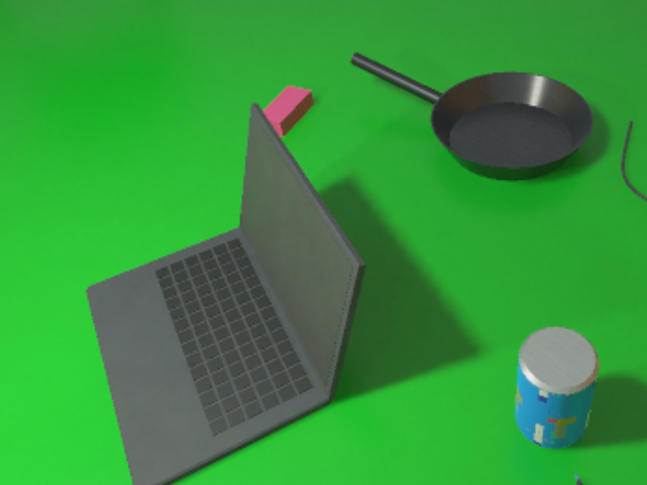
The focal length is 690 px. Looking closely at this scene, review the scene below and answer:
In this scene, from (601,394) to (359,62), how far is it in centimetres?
64.9

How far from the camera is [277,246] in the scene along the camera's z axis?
2.699ft

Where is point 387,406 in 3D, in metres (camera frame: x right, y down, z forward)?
(0.069, 0.175, 0.741)

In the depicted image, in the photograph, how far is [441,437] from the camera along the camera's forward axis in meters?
0.705

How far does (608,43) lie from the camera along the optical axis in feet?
3.804

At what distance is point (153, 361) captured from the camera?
0.822 m

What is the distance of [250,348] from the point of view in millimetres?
809

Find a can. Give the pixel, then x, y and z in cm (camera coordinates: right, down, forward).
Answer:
(554, 387), at (20.6, 13.0, 59.9)

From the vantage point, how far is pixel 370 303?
2.758ft

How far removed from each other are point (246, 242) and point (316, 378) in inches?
9.49

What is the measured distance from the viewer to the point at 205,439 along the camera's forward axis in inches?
29.15

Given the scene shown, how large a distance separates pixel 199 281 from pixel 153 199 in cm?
20.6

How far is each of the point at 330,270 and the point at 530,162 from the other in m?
0.427

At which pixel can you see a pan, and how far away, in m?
[501, 119], 1.046 m

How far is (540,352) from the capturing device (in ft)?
2.053

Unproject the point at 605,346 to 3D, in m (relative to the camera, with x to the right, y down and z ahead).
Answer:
(0.315, 0.118, 0.741)
